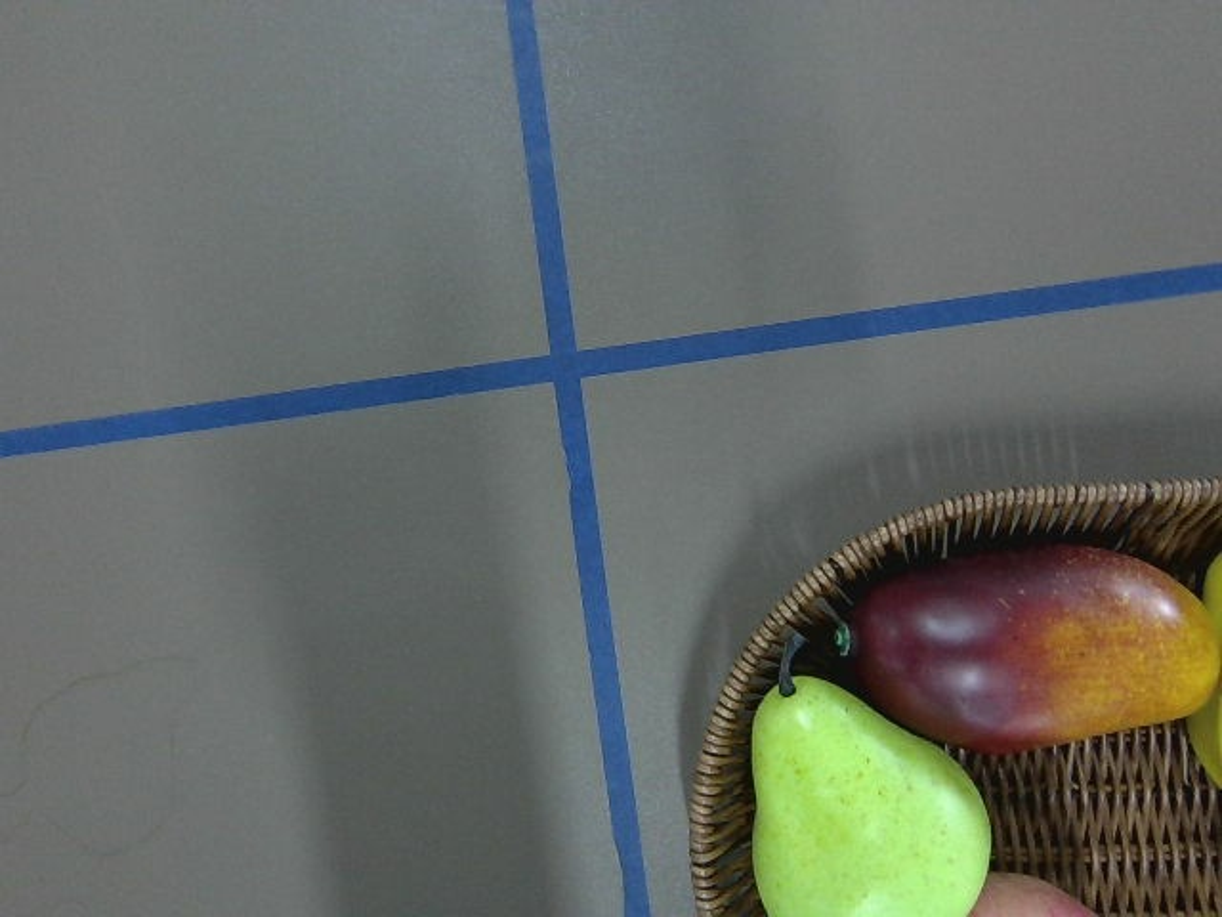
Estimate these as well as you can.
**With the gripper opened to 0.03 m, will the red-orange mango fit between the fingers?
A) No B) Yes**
A

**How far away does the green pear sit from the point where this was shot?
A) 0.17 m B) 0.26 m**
B

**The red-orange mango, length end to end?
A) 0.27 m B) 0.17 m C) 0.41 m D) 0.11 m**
D

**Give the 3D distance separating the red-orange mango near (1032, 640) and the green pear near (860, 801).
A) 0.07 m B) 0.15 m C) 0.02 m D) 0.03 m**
A

